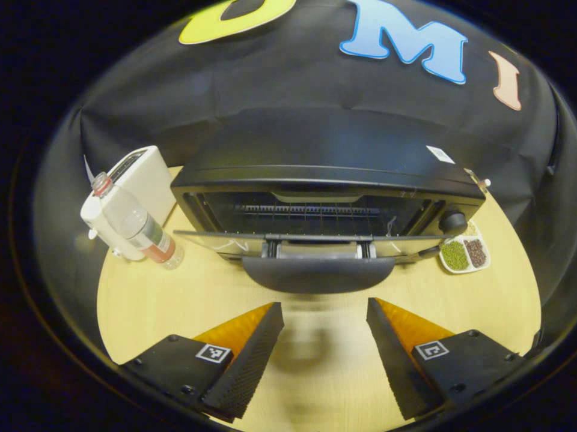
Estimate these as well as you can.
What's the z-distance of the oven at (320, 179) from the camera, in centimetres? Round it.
approx. 16 centimetres
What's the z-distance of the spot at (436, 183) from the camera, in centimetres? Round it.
approx. 15 centimetres
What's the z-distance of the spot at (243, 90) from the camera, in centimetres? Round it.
approx. 37 centimetres
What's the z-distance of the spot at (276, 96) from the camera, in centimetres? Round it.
approx. 39 centimetres
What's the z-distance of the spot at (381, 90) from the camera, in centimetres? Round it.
approx. 34 centimetres
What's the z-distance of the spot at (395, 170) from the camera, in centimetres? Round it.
approx. 16 centimetres
